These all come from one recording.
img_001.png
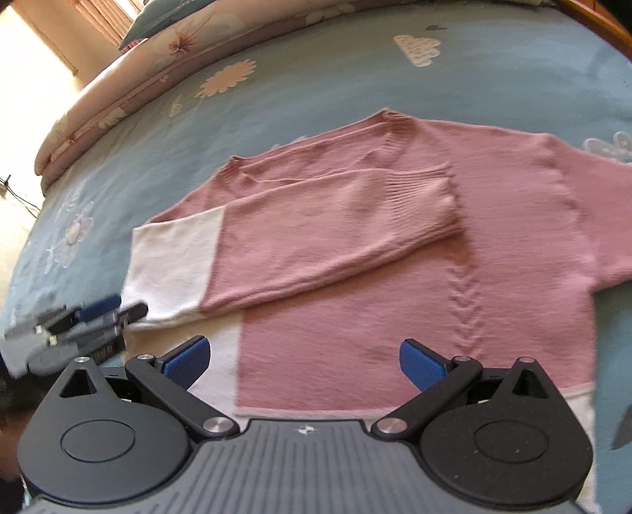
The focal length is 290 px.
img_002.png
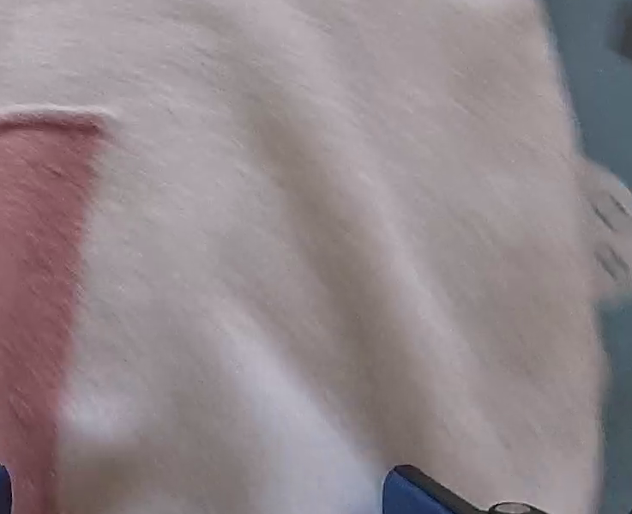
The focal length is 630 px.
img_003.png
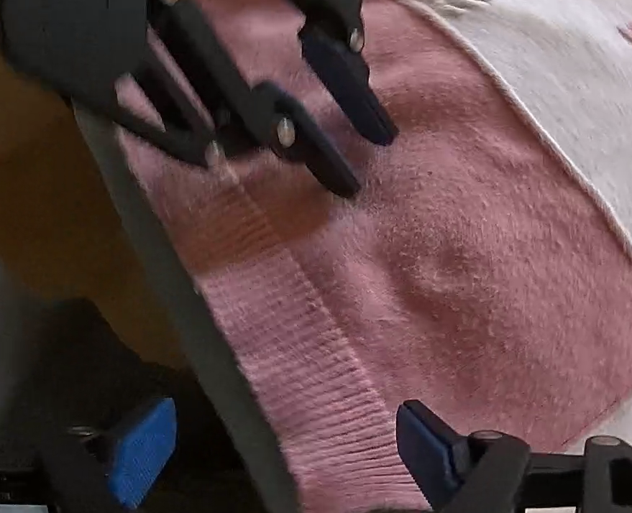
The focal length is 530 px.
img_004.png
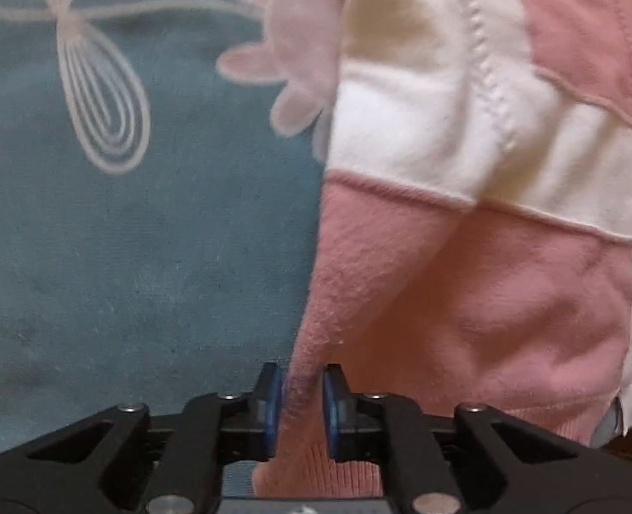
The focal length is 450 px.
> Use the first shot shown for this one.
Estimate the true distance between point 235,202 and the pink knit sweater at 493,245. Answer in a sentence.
The estimated distance from the pink knit sweater at 493,245 to point 235,202 is 24.6 cm.
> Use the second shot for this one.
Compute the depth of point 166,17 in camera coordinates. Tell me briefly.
The range from the camera to point 166,17 is 20.2 cm.
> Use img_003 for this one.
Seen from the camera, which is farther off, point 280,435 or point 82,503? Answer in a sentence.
Looking at point 280,435 and point 82,503, the one further back is point 280,435.
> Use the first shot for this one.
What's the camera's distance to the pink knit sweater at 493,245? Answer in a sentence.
The picture puts the pink knit sweater at 493,245 at a depth of 18.1 cm.
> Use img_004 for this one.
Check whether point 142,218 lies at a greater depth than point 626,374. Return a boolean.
False
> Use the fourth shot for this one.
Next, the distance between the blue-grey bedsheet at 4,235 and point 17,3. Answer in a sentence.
The distance of the blue-grey bedsheet at 4,235 from point 17,3 is about 9.8 cm.
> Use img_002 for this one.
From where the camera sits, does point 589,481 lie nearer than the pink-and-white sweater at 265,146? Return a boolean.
True
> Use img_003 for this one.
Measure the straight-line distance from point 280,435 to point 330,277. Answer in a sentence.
The segment joining point 280,435 and point 330,277 has a length of 6.3 cm.
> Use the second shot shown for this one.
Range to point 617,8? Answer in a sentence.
Seen from the camera, point 617,8 lies at a depth of 21.0 cm.
